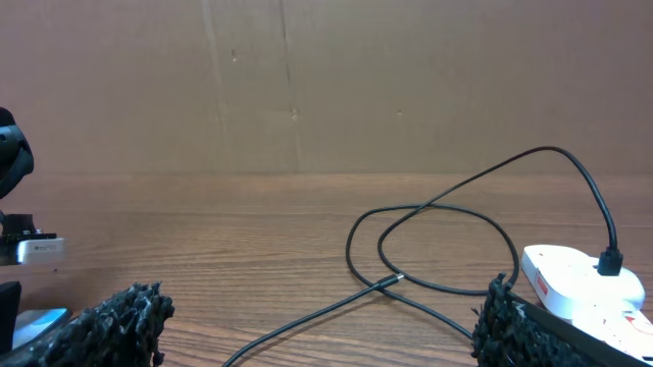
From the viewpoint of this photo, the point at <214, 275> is 396 millimetres away.
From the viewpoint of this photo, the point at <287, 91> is 608 millimetres away.
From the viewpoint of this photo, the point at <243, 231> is 482 millimetres away.
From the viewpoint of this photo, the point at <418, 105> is 578 millimetres away.
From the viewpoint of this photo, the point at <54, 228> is 534 millimetres away.
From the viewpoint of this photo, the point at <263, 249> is 439 millimetres away.
